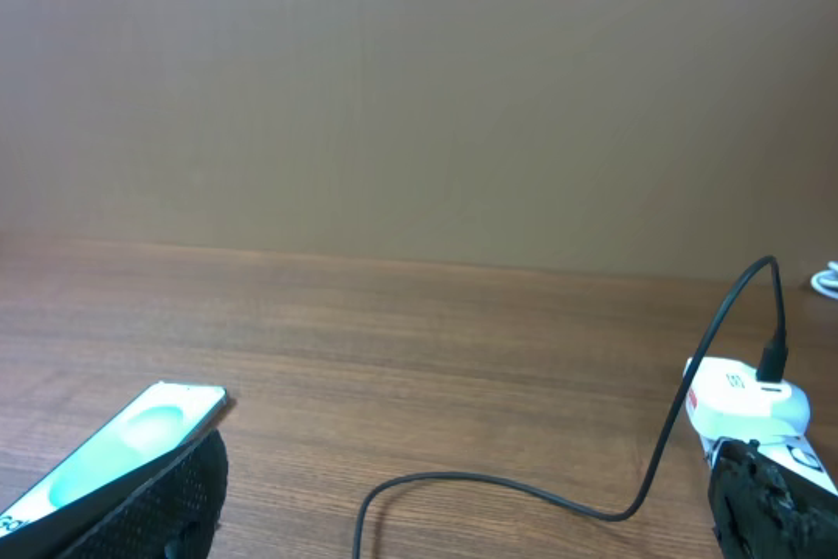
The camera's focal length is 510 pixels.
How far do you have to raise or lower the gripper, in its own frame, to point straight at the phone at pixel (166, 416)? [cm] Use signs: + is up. -17.6
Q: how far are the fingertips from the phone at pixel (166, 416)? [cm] 36.2
